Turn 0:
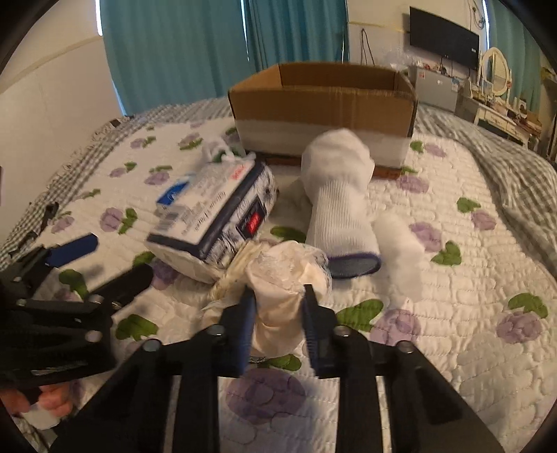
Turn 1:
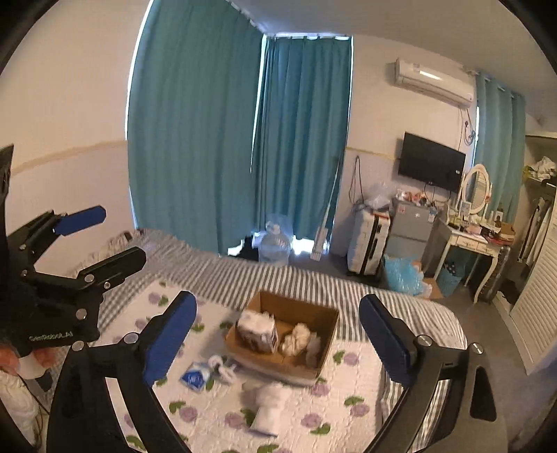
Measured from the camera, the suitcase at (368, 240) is 167 cm away.
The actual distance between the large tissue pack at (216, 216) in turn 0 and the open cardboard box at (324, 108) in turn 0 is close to 15 cm.
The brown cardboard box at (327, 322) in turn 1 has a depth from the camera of 50 cm.
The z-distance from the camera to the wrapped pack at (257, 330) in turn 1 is 41 cm.
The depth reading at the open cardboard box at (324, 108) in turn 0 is 18 cm.
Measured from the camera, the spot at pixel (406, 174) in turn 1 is 166 cm away.
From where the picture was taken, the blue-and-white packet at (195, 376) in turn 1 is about 37 cm away.
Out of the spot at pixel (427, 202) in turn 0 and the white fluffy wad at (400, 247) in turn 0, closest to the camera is the white fluffy wad at (400, 247) in turn 0.
